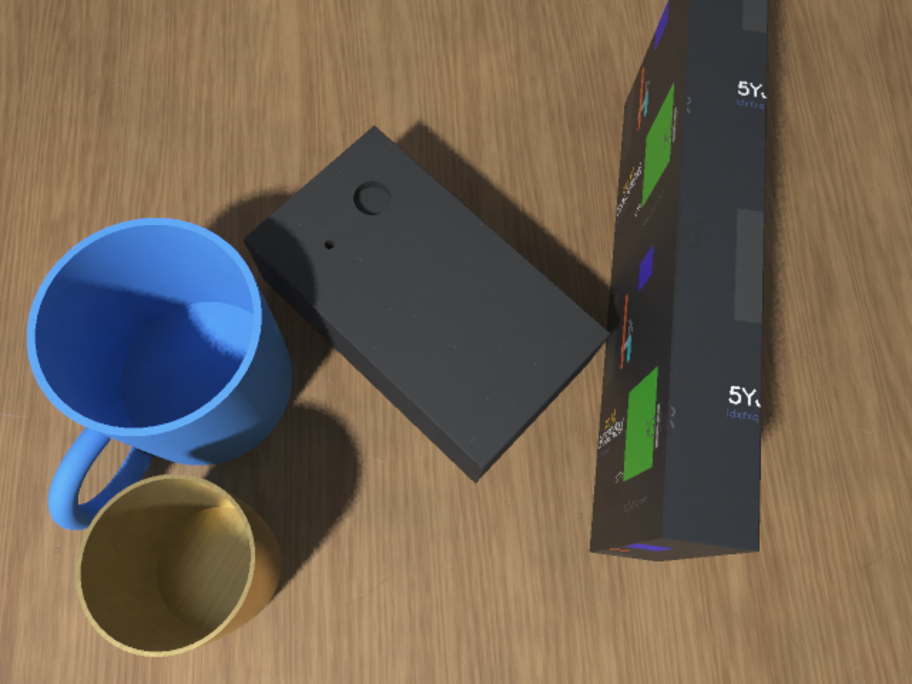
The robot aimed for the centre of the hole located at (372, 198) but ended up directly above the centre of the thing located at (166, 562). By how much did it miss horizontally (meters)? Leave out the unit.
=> 0.17
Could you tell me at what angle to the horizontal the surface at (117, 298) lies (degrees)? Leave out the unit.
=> 89
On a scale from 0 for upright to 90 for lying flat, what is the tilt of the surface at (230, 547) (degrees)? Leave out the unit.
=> 90
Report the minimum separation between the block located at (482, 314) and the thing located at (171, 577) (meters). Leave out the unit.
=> 0.07
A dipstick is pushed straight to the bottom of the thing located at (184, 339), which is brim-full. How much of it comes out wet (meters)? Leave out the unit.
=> 0.08
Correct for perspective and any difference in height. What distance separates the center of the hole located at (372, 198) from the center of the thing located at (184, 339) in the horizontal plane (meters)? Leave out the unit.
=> 0.11
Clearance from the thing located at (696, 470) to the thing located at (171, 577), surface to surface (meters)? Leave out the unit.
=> 0.13
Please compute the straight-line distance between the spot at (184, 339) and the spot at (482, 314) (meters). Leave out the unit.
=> 0.15
